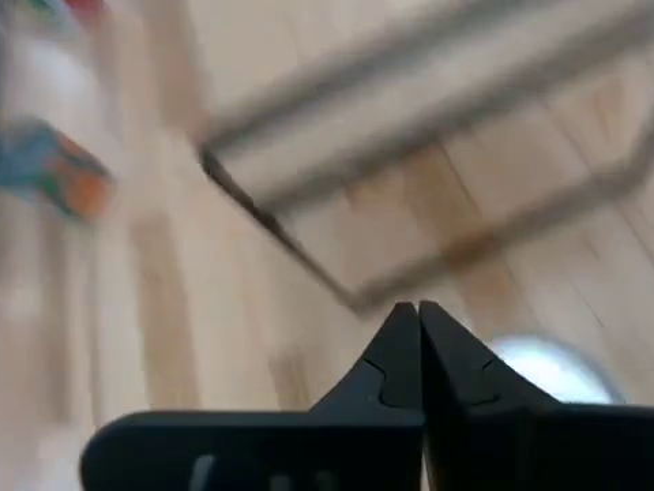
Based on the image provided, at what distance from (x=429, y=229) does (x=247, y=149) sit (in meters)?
0.173

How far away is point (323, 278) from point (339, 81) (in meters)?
0.175

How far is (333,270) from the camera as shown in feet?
1.002

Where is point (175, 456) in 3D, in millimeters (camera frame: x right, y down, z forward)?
(-12, 17, 38)

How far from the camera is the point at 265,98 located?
393 millimetres

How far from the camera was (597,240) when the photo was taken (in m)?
0.254

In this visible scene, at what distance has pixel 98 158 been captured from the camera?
433mm

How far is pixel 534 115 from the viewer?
0.988ft

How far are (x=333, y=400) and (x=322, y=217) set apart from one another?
10.53 inches

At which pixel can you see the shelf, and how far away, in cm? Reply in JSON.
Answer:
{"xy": [458, 257], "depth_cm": 27.9}

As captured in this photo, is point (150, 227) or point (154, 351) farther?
point (150, 227)

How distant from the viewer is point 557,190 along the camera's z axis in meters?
0.274

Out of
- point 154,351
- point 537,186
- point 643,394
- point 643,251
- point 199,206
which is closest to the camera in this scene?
point 643,394

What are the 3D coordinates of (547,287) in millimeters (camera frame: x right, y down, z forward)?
(132, 25, 254)

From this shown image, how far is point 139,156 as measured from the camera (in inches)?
16.35

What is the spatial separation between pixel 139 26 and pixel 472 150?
0.397m

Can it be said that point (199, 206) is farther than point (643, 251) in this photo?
Yes

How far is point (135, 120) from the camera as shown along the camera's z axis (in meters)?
0.437
